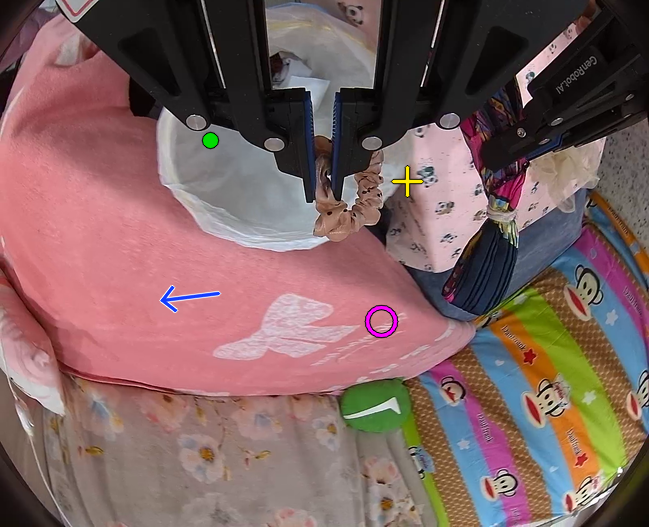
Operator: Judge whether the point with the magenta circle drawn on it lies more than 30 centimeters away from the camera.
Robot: yes
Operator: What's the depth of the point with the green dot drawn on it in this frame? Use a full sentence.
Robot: From the viewpoint of this photo, the point with the green dot drawn on it is 29.1 centimeters away.
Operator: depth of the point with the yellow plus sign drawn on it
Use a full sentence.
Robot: In camera coordinates, the point with the yellow plus sign drawn on it has a depth of 33.1 centimeters.
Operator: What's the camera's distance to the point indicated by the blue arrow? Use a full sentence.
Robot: The point indicated by the blue arrow appears at a camera distance of 30.3 centimeters.
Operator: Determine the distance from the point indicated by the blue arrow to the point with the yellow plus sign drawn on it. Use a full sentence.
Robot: The segment joining the point indicated by the blue arrow and the point with the yellow plus sign drawn on it has a length of 38.8 centimeters.
